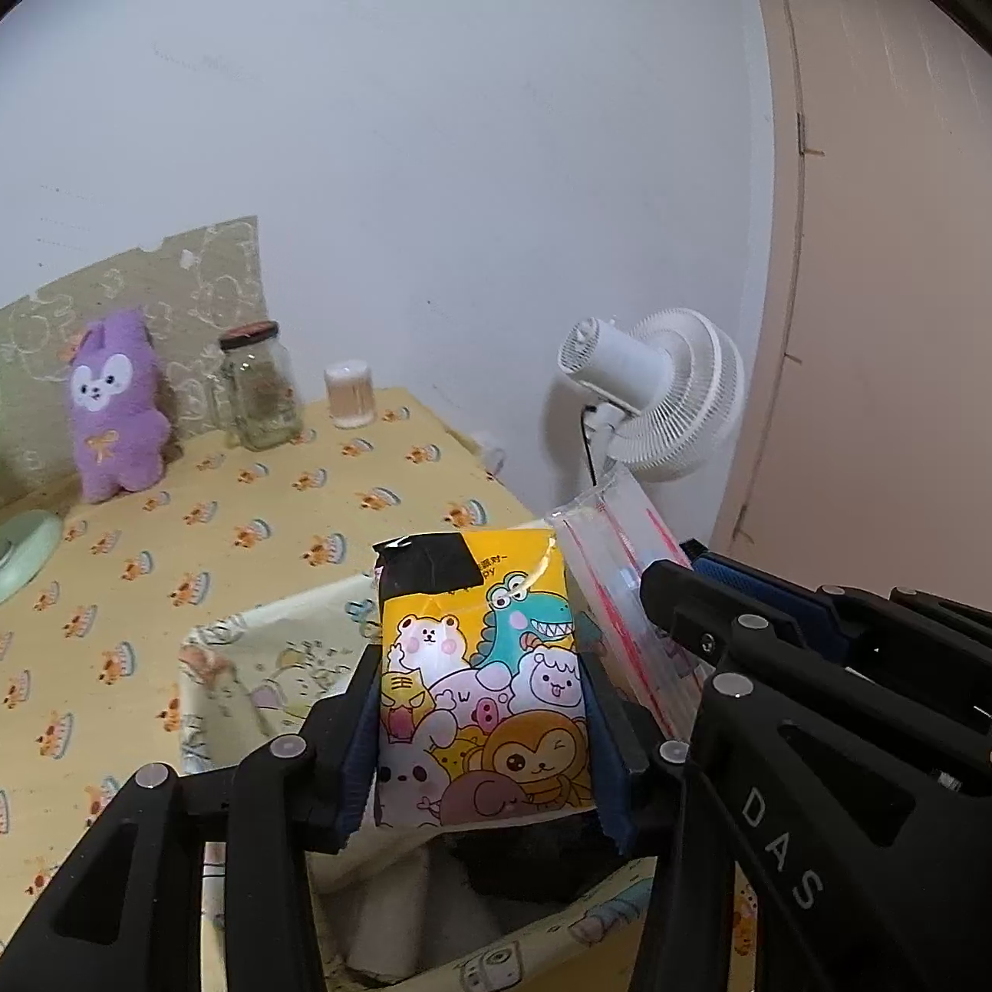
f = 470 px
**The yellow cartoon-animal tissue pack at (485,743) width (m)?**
0.044

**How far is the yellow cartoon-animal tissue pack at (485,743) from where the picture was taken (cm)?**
9.3

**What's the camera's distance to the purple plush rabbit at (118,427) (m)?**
0.409

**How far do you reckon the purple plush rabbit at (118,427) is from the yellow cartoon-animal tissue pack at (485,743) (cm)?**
53.8

